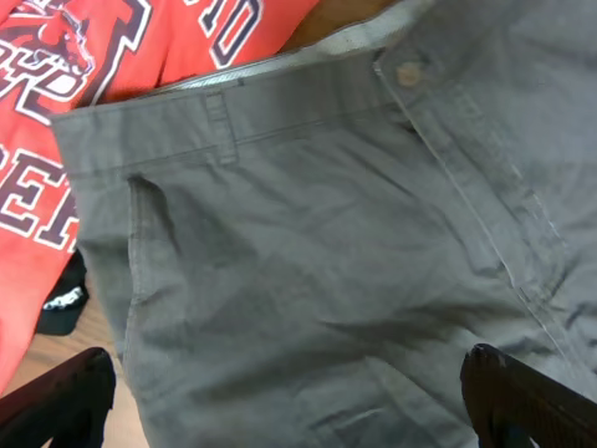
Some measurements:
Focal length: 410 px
[request] Distance of the surface at column 485, row 30 from the lens?
[reply] about 260 millimeters
[request] Can you measure the surface at column 567, row 172 to the surface at column 88, row 324?
[reply] about 341 millimeters
[request] Range to the surface at column 309, row 98?
[reply] about 261 millimeters
[request] I'm checking: the surface at column 275, row 381 further than 500 millimeters from the camera?
[reply] no
[request] Please estimate how far the surface at column 309, row 98 lies from the surface at column 15, row 214.
[reply] about 199 millimeters
[request] How far does the surface at column 88, row 324 lie from the point of view of this shot?
[reply] about 278 millimeters
[request] Depth reading at the surface at column 567, row 172?
[reply] about 268 millimeters
[request] Estimate how far from the lens the surface at column 161, row 166 is.
[reply] about 254 millimeters
